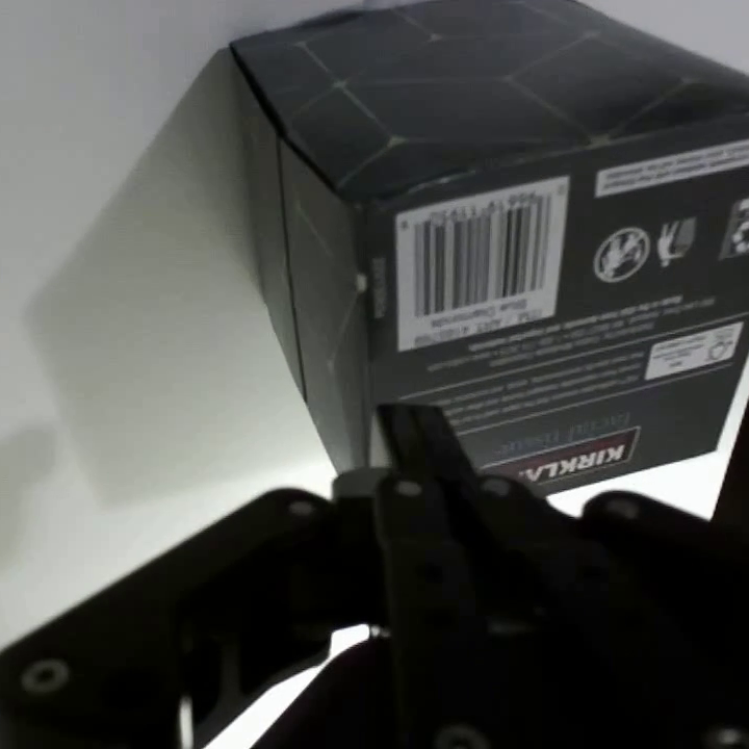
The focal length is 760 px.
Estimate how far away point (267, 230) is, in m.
0.267
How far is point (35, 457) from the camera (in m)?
0.345
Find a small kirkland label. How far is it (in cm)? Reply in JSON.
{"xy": [640, 175], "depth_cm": 17.4}
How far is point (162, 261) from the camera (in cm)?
30.2
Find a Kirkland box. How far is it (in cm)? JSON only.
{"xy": [530, 178], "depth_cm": 17.0}
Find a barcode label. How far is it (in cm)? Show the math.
Location: (483, 240)
Opposite edges: (398, 282), (562, 245)
Apparent span = √((562 - 398)² + (282 - 245)²) = 168 px
Physical span ≈ 4.1 cm
Depth = focal length × physical span / apparent span = 760 × 4.1 / 168 = 18.5 cm
